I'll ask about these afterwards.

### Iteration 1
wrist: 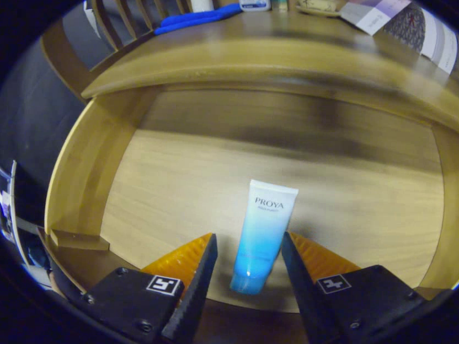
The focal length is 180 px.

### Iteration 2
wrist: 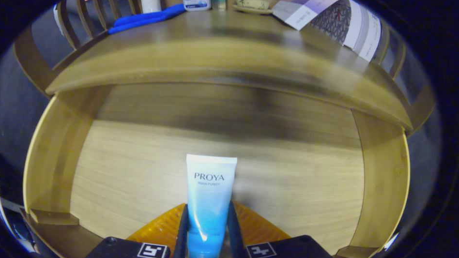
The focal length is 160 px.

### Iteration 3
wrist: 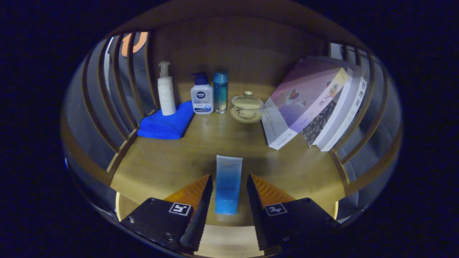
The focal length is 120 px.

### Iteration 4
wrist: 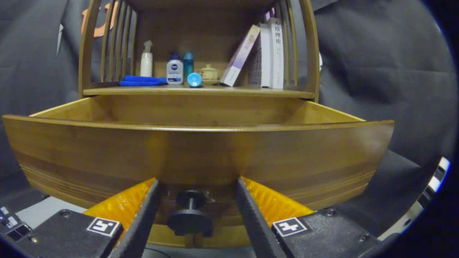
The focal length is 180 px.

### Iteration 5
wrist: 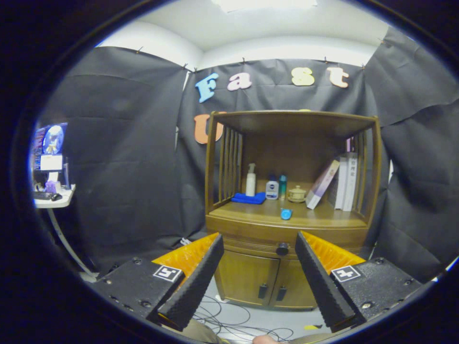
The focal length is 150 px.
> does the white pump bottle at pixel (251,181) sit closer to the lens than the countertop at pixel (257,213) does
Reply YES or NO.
NO
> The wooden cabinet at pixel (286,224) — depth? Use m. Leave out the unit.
0.417
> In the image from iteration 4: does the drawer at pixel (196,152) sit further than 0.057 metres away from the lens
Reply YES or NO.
YES
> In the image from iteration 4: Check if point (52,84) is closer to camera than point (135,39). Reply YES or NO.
NO
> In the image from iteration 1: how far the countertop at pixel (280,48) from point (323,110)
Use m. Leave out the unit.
0.148
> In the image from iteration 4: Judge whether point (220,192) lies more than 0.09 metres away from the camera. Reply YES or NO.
YES
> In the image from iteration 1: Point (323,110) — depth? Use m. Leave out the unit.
0.206
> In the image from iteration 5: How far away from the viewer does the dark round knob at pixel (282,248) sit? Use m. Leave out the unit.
0.376
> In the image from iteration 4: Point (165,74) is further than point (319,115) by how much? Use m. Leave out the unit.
0.305
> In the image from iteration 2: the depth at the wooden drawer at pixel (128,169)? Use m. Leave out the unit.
0.175
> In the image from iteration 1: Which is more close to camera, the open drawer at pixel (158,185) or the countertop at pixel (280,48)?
countertop
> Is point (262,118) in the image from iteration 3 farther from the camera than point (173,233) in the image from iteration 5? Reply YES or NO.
NO
